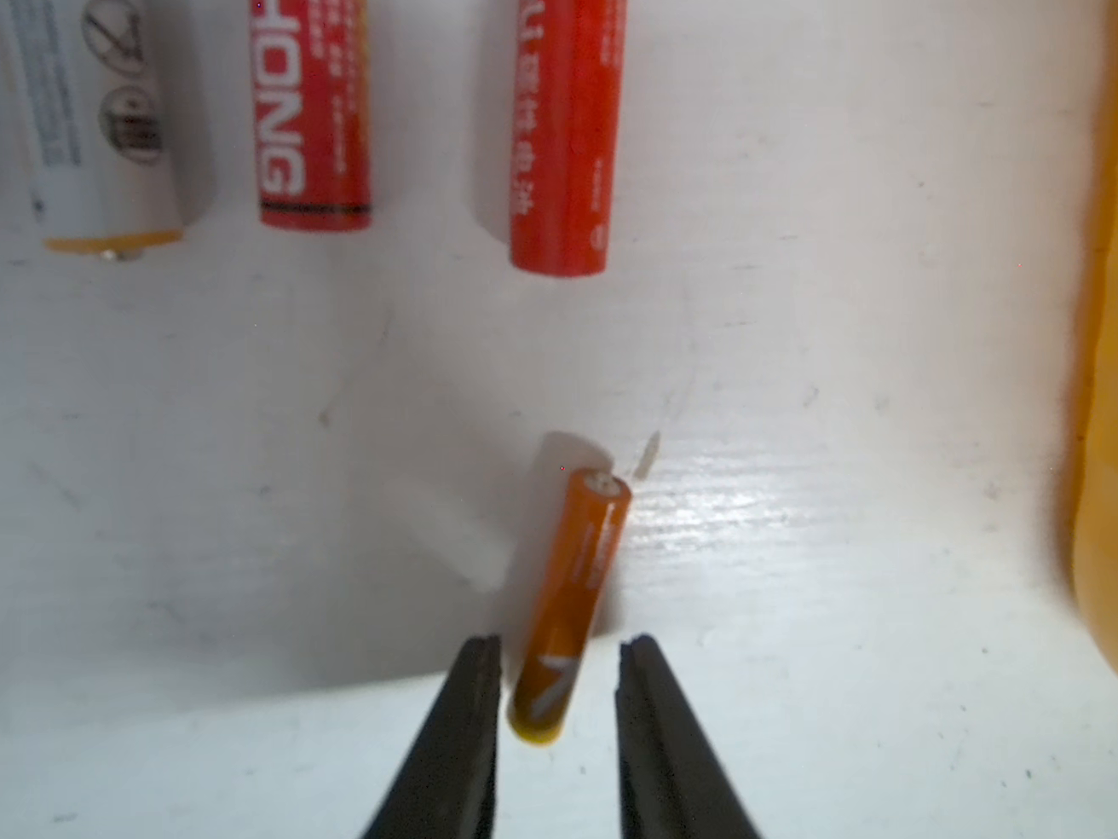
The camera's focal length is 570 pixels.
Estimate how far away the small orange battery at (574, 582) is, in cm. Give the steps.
Actual span ≈ 4.3 cm
Edge pixels: (532, 743), (605, 470)
Span in the image = √((605 − 532)² + (743 − 470)²) = 283 px
Distance from the camera = focal length × actual span ÷ span in the image = 570 × 4.3 ÷ 283 = 8.7 cm
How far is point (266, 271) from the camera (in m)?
0.079
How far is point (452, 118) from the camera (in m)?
0.078
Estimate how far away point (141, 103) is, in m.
0.065
